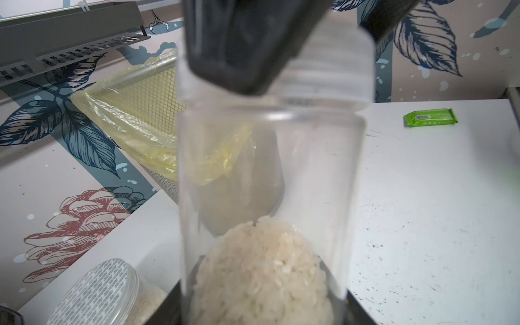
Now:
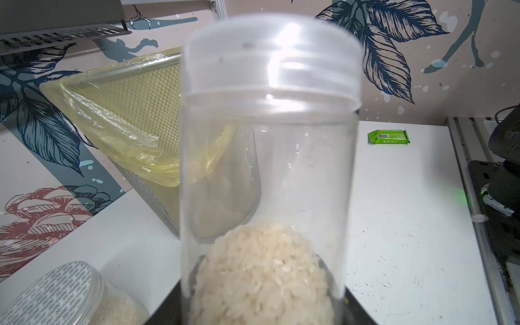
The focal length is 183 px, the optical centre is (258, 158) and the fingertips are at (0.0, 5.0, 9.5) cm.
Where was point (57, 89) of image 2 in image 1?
[83, 98]
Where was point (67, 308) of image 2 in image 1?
[108, 303]
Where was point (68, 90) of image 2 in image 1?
[92, 98]
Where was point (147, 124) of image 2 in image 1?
[167, 125]
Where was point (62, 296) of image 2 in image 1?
[104, 292]
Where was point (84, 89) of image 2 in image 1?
[106, 96]
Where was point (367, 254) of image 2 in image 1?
[410, 252]
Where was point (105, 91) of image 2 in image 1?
[125, 95]
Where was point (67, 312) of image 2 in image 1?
[108, 306]
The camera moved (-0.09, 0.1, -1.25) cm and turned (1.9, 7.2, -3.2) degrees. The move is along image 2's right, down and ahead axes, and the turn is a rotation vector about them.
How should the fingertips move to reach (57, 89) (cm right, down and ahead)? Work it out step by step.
Match in image 1: (83, 98)
Lens distortion: small
With the camera's turn undone = (83, 98) rotated by (-1.9, -7.2, 3.2) degrees = (40, 85)
Disparity in x = 40 - 57 = -17 px
Pixels from centre = 40 - 258 = -218 px
Depth = (focal length * move right - pixels from centre * move ahead) / disparity = (183 * (-0.09) - (-218) * (-1.25)) / (-17) = (-16.47 - 272.5) / (-17) = -288.97 / (-17) = 17.0 cm
Right of the camera ≈ -18.8 cm
Down from the camera ≈ -6.0 cm
Offset = (right, down, depth) - fingertips = (-18.8, -6.0, 17.0) - (0.0, 5.0, 9.5) = (-18.8, -11.0, 7.5) cm
Is that point where the fingertips would close? no
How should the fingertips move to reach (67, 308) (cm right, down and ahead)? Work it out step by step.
Match in image 1: (108, 303)
Lens distortion: small
With the camera's turn undone = (108, 303) rotated by (-1.9, -7.2, 3.2) degrees = (50, 322)
Disparity in x = 50 - 67 = -17 px
Pixels from centre = 50 - 258 = -208 px
Depth = (focal length * move right - pixels from centre * move ahead) / disparity = (183 * (-0.09) - (-208) * (-1.25)) / (-17) = (-16.47 - 260) / (-17) = -276.47 / (-17) = 16.3 cm
Right of the camera ≈ -17.1 cm
Down from the camera ≈ 12.5 cm
Offset = (right, down, depth) - fingertips = (-17.1, 12.5, 16.3) - (0.0, 5.0, 9.5) = (-17.1, 7.5, 6.8) cm
Is that point where the fingertips would close? no
